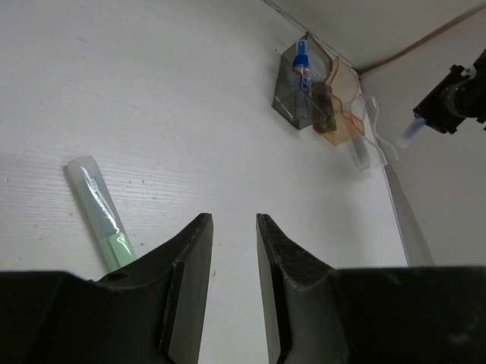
* **the green marker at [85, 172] depth along approach from the fingertips (centimetres):** 9.0
* **the green marker horizontal side vs hand:** left
